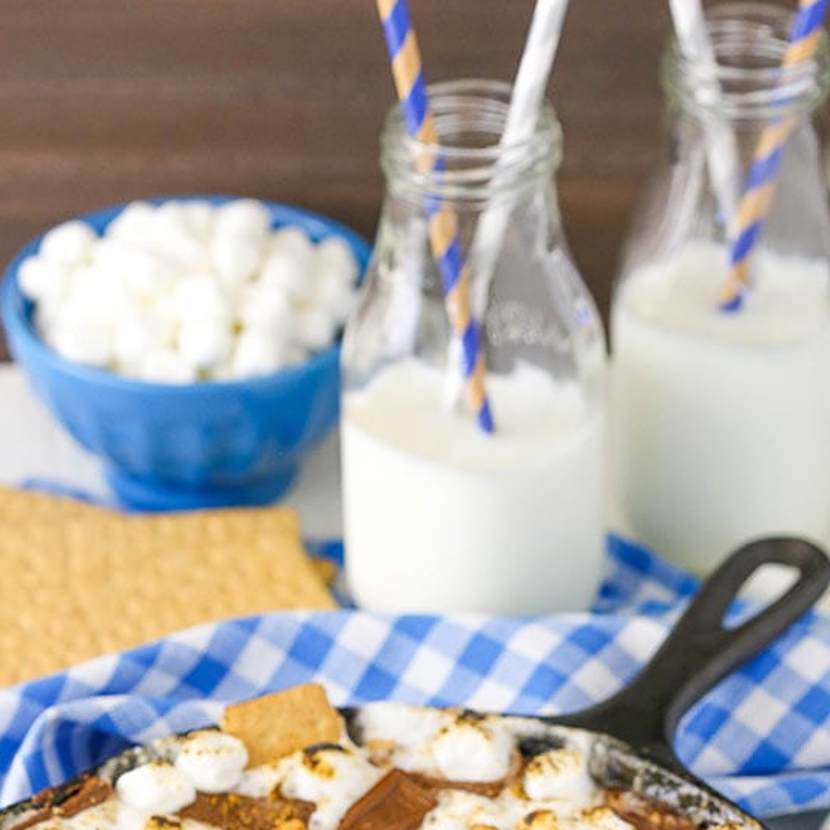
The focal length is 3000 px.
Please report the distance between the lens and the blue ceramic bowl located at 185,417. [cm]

Roughly 87.8 cm.

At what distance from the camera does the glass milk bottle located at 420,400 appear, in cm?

Roughly 82.3 cm.

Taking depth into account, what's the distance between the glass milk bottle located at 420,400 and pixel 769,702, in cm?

Roughly 12.6 cm.

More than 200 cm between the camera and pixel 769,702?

No.

